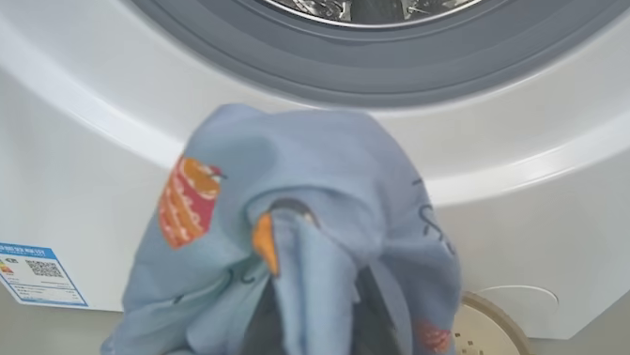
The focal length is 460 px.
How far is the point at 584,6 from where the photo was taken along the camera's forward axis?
0.720ft

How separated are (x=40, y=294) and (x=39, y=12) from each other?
30.2 centimetres

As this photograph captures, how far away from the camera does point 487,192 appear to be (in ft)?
0.998

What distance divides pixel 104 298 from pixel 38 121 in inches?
8.80

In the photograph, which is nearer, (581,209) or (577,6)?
(577,6)

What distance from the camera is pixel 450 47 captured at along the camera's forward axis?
256 millimetres

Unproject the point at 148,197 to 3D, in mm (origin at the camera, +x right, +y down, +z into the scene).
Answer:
(-112, 14, 316)

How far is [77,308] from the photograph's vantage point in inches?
18.74

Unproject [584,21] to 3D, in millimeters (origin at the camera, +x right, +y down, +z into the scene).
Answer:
(139, -81, 226)

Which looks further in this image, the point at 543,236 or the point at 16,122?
the point at 543,236

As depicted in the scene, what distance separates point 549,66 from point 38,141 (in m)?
0.302

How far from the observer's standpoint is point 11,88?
9.83 inches

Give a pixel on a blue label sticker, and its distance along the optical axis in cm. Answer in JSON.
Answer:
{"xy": [29, 270], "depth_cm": 40.0}

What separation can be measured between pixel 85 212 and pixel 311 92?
18.8 centimetres

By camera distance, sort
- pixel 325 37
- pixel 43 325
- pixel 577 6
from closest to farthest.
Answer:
pixel 577 6
pixel 325 37
pixel 43 325

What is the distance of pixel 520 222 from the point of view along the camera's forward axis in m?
0.325

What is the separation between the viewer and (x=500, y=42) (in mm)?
239

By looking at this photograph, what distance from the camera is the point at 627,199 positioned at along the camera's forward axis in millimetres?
302
